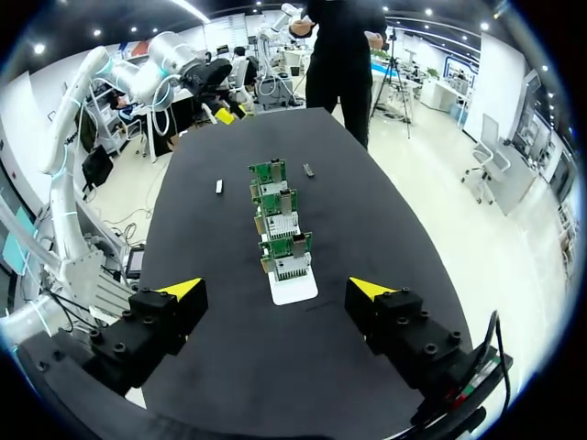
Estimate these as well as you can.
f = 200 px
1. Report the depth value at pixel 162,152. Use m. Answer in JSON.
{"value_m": 2.15}
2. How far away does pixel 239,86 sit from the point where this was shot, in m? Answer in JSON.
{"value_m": 2.00}
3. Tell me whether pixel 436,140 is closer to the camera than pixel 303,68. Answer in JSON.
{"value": true}
